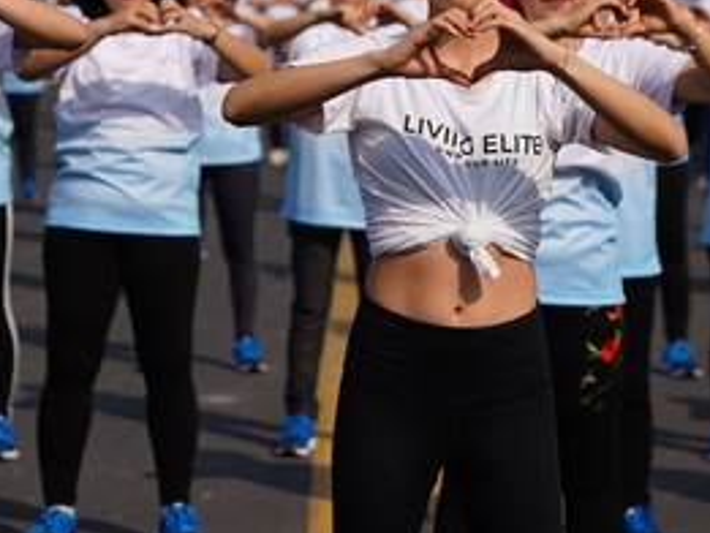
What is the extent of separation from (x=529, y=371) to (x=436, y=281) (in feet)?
0.86

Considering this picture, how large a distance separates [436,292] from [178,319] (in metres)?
3.00

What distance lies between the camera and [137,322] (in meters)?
7.13

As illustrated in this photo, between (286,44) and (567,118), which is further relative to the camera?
(286,44)

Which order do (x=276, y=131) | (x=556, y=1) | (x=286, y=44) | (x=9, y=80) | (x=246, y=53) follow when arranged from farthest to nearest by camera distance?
(x=276, y=131) > (x=9, y=80) > (x=286, y=44) > (x=246, y=53) > (x=556, y=1)

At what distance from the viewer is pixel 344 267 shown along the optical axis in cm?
1432

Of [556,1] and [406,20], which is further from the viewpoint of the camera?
[406,20]

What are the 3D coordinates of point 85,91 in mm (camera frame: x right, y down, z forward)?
(-906, -591, 7235)

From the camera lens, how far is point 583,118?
14.3 feet

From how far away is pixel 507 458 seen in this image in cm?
421

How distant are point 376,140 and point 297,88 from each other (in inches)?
9.1

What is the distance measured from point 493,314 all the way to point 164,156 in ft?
10.1

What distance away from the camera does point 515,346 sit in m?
4.24

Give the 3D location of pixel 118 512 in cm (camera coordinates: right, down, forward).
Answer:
(-84, 88, 775)

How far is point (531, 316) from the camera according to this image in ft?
14.2

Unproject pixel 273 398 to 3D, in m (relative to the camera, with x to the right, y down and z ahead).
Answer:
(-0.37, 0.60, 9.92)

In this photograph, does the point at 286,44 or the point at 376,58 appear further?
the point at 286,44

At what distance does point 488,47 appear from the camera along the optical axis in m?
4.25

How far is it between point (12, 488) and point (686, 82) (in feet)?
12.7

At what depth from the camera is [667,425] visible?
939 cm

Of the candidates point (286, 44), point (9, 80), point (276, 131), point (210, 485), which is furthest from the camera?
point (276, 131)

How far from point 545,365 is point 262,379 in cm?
614

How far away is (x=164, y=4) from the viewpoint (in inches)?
245
